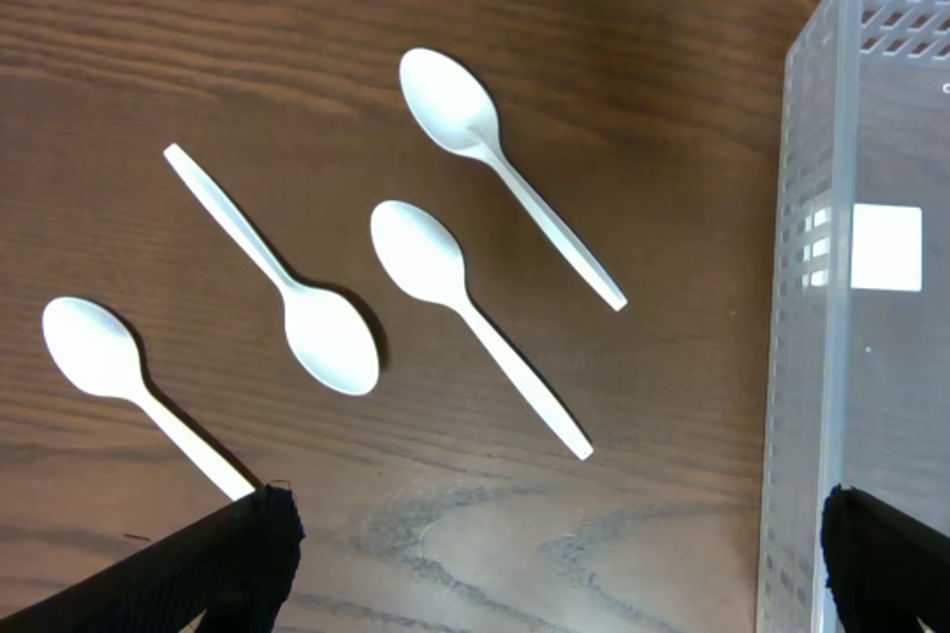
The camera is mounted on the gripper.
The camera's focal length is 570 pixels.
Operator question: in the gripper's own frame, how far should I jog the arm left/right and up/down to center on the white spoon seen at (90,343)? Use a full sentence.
The gripper should go 23.7 cm to the left and 6.7 cm down.

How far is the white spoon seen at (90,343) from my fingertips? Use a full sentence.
The straight-line distance between the gripper tips and the white spoon seen at (90,343) is 30.6 cm.

